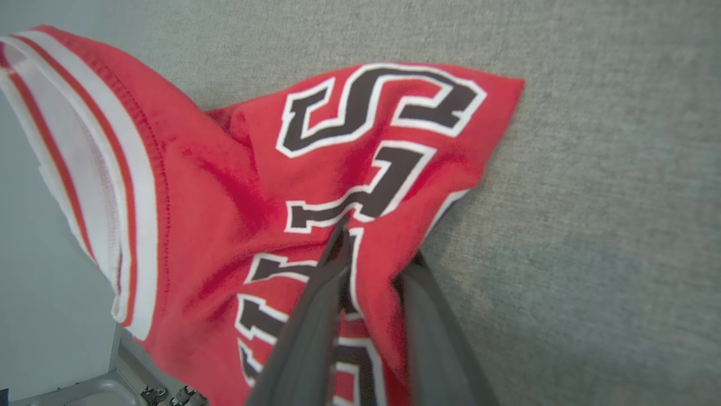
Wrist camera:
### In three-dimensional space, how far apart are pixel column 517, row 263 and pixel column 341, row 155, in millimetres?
66 mm.

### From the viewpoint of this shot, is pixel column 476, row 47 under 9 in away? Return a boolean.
True

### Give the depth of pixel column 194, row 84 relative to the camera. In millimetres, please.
180 mm.

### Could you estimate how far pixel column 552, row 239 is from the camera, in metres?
0.084 m.

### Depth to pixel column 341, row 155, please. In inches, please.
3.4 in.

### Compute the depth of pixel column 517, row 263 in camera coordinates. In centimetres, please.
8.8 cm.

